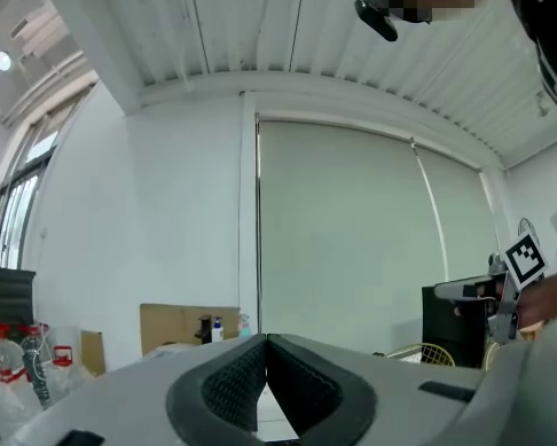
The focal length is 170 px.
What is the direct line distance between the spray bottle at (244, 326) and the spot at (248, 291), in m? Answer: 0.191
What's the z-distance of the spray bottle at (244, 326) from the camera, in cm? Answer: 71.2
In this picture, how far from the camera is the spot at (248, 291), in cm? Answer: 86.2
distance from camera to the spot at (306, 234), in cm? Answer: 122.8
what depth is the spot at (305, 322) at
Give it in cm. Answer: 103.8
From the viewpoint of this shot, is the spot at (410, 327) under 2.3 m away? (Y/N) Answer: Y
